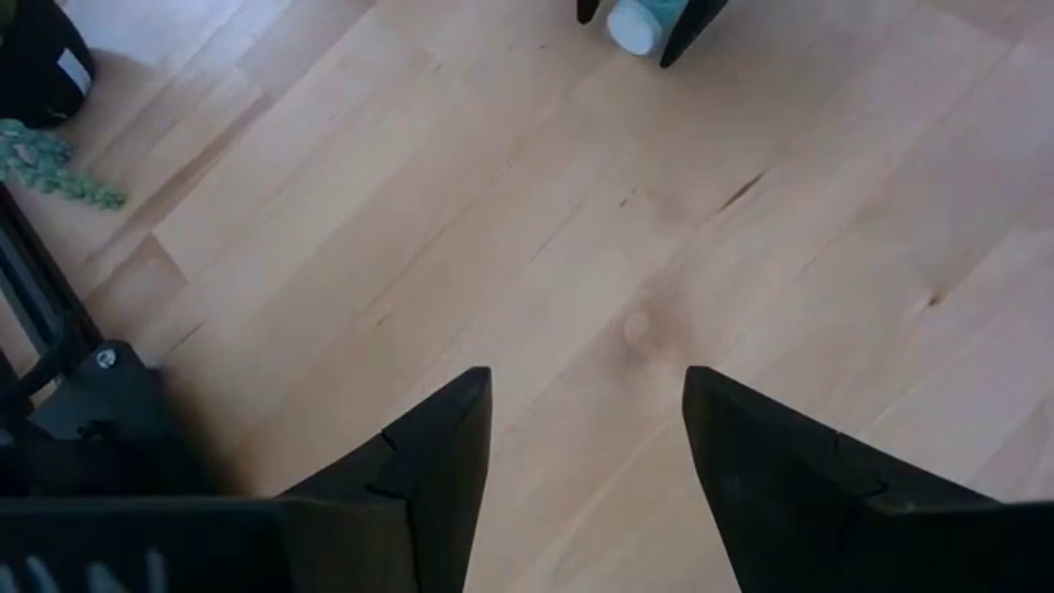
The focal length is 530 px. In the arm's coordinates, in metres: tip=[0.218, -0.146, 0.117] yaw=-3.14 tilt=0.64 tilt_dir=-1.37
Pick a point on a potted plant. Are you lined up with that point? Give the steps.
Potted plant: at (45, 56)
Where the gripper would land if lowered vertically: (599, 425)
Gap right in the image ≈ -0.323 m
Gap up in the image ≈ 0.220 m
Image right, in the arm's axes = (cos(yaw), sin(yaw)) = (cos(-3.14), sin(-3.14)) = (-1.000, -0.002)
Image up, in the arm's axes = (-sin(yaw), cos(yaw)) = (0.002, -1.000)
Move = gap right × image right + gap up × image up = -0.323 × (-1.000, -0.002) + 0.220 × (0.002, -1.000) = (0.323, -0.219) m
New position = tip + move = (0.218, -0.146) + (0.323, -0.219) = (0.541, -0.365) m
Distance to move = √(0.323² + (-0.219)²) = 0.390 m
Lined up (within 0.02 m)? 0.390 ≥ 0.02, so no
